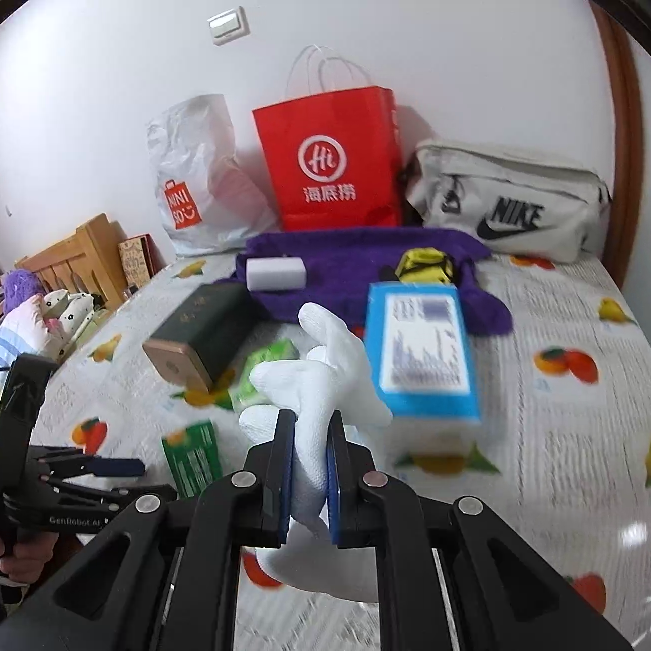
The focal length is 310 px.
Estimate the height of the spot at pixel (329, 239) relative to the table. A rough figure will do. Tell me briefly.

Its height is 1 inch.

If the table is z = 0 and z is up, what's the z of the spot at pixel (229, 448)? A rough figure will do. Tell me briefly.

It's 0 inches up.

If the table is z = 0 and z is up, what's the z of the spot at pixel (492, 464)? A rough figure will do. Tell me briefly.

It's 0 inches up.

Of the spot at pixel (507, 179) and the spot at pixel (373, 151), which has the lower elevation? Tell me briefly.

It's the spot at pixel (507, 179).

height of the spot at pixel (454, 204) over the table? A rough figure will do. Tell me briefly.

It's 3 inches up.

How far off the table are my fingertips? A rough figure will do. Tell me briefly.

The drop is 5 inches.

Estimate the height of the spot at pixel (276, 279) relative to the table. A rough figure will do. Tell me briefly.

Its height is 1 inch.

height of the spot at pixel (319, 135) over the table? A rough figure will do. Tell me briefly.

It's 8 inches up.

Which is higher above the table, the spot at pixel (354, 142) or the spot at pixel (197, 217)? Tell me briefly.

The spot at pixel (354, 142) is higher.

